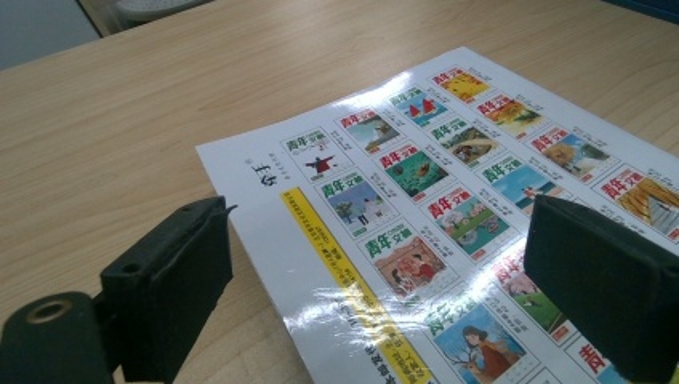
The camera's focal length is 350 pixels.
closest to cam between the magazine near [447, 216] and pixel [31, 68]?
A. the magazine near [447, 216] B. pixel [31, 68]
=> A
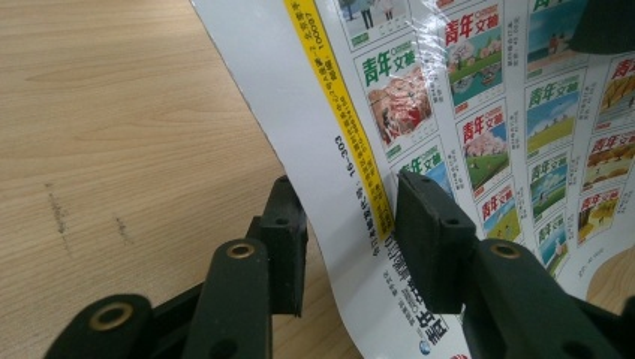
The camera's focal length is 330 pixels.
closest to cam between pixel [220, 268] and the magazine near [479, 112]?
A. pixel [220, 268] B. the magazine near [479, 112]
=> A
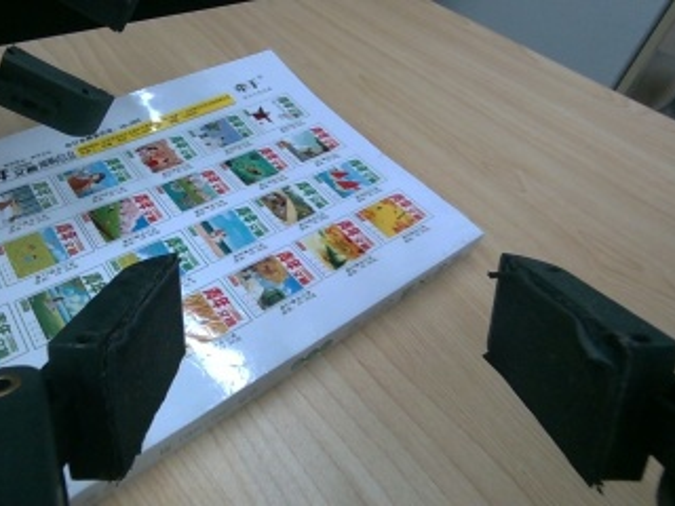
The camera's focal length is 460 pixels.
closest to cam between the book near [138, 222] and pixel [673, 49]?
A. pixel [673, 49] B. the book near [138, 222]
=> B
